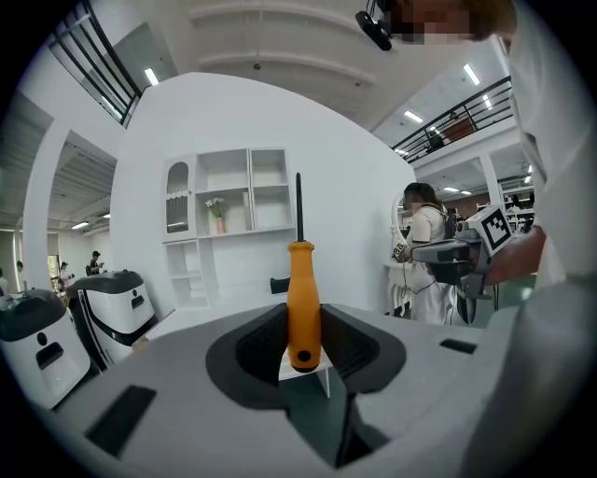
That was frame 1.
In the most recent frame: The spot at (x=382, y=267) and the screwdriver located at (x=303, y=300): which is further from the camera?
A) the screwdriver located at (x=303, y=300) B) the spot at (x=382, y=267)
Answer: B) the spot at (x=382, y=267)
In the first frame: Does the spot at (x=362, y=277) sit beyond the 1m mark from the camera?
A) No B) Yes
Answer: B) Yes
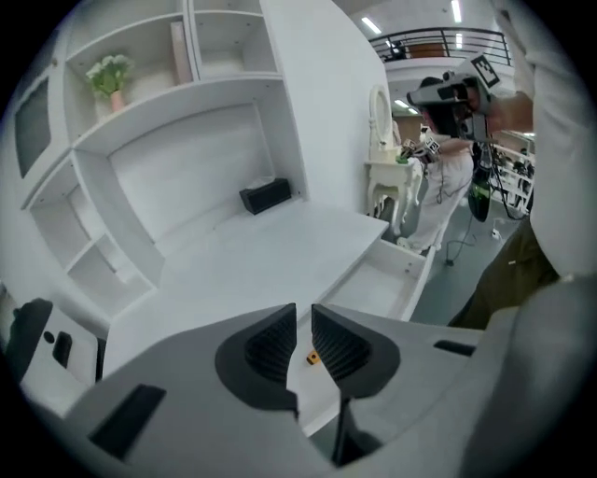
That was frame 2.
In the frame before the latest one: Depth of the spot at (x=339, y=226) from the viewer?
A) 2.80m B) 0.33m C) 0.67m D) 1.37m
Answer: D) 1.37m
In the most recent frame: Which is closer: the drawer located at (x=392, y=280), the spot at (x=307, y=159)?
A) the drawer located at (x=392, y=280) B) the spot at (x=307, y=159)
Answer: A) the drawer located at (x=392, y=280)
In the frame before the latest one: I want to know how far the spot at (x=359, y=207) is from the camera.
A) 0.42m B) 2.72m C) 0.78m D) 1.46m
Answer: D) 1.46m
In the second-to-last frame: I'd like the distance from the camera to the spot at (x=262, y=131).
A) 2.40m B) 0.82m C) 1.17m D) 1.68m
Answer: C) 1.17m
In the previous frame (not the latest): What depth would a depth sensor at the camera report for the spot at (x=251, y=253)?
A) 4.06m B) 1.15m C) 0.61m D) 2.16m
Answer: B) 1.15m
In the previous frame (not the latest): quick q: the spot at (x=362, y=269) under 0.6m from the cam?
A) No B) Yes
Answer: A) No
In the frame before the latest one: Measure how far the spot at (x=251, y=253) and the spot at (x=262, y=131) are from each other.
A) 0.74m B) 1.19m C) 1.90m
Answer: B) 1.19m
